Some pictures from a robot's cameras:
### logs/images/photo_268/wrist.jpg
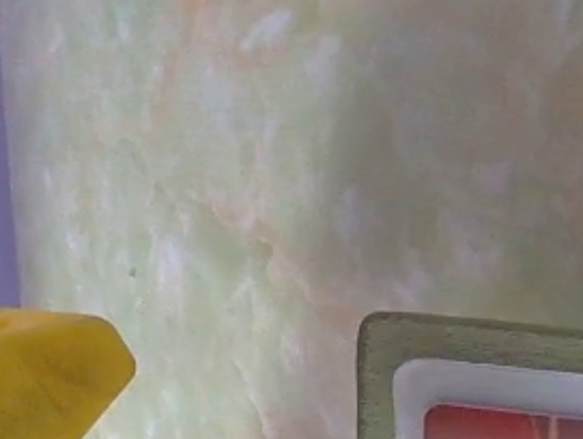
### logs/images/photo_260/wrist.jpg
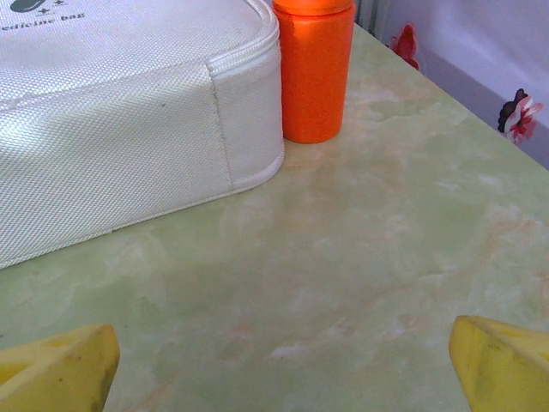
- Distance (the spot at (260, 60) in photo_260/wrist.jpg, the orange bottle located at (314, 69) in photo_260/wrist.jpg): 48 mm
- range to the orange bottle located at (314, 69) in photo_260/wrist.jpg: 205 mm
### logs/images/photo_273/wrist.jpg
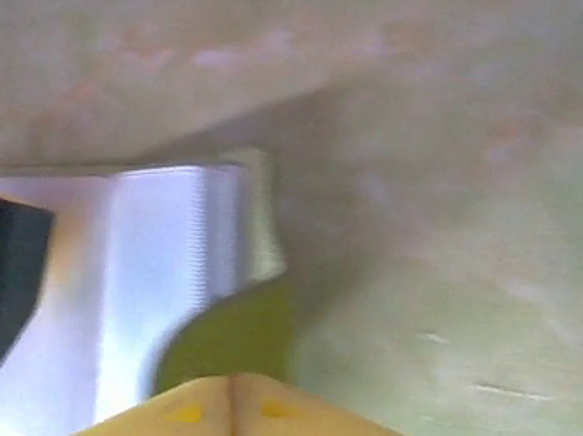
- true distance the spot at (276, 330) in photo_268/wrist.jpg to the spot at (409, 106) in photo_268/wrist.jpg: 92 mm
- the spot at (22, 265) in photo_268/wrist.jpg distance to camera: 509 mm
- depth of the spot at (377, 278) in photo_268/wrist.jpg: 207 mm
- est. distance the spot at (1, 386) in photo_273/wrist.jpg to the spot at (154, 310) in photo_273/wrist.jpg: 84 mm
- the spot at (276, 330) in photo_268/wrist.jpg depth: 255 mm
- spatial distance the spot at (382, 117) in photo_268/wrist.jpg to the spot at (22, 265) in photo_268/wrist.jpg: 356 mm
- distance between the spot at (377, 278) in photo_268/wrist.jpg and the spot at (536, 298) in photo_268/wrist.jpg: 55 mm
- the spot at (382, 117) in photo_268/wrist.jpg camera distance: 201 mm
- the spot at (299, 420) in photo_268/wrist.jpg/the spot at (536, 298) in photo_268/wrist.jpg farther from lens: the spot at (299, 420) in photo_268/wrist.jpg
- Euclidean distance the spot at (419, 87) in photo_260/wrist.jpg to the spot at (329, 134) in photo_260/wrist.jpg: 118 mm
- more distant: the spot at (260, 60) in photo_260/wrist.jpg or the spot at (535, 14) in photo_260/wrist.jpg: the spot at (535, 14) in photo_260/wrist.jpg
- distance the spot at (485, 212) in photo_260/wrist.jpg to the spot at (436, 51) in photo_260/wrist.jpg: 243 mm
